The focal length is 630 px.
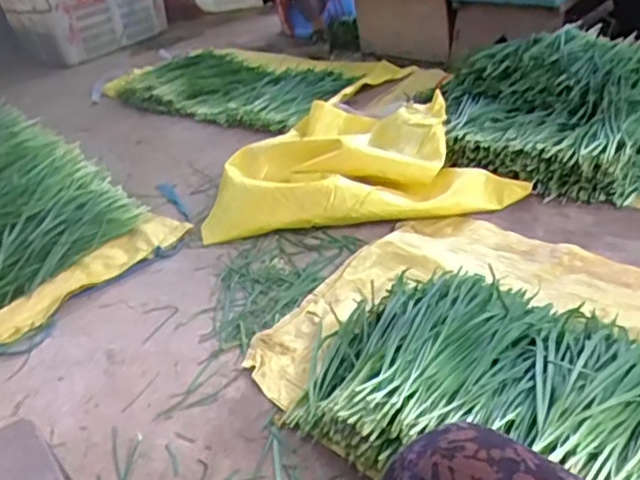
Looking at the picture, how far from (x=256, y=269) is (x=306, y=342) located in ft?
0.778

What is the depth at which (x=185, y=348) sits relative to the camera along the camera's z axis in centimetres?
105.2

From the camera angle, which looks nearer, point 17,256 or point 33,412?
point 33,412

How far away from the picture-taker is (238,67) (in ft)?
6.189

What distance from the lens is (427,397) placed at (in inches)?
30.46

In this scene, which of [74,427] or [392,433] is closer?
[392,433]

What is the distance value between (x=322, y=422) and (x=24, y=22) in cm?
212.1

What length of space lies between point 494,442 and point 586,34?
1442 mm

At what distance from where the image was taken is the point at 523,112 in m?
1.445

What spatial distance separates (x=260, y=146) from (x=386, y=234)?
335 millimetres

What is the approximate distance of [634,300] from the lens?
103.3cm

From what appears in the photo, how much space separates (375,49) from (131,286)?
1.256 metres

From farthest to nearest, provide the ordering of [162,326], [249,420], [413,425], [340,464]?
[162,326] → [249,420] → [340,464] → [413,425]

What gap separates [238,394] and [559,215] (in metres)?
0.739

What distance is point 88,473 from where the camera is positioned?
869 mm

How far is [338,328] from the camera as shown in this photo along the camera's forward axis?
1.008 m

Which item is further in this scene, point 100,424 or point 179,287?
point 179,287

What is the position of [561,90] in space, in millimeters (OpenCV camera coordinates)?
(555, -344, 1458)

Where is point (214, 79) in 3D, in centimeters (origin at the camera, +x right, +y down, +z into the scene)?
(-31.3, -47.6, 187.8)

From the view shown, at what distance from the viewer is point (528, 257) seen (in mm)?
1168

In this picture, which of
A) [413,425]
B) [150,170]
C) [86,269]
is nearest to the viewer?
[413,425]

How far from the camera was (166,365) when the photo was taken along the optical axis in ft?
3.349

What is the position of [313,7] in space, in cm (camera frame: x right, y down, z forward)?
(-2.1, -72.9, 198.7)
